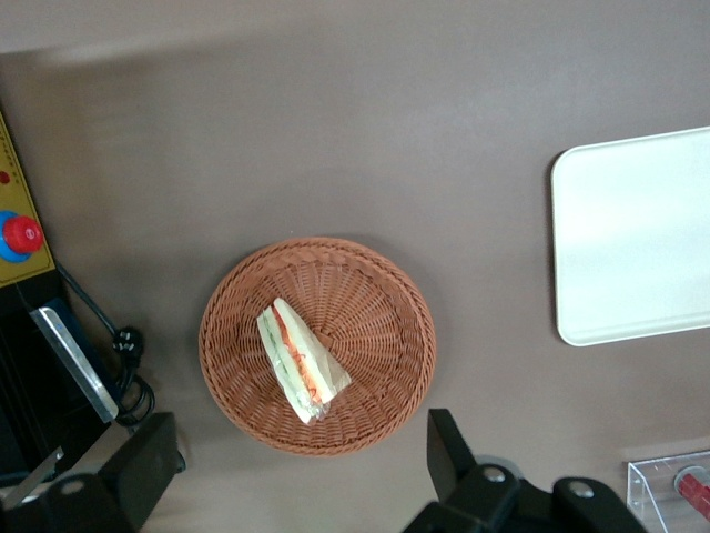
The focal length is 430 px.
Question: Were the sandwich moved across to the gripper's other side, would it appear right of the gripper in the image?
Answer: yes

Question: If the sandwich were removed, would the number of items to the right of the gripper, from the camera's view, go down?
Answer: no

